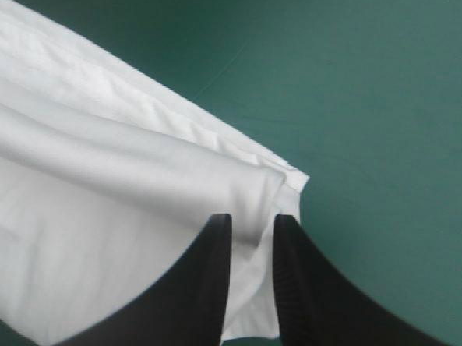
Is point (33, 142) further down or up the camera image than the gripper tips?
Up.

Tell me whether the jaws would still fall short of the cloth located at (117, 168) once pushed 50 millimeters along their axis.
Yes.

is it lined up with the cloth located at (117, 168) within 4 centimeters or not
No.

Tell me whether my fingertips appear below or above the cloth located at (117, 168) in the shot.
Below.

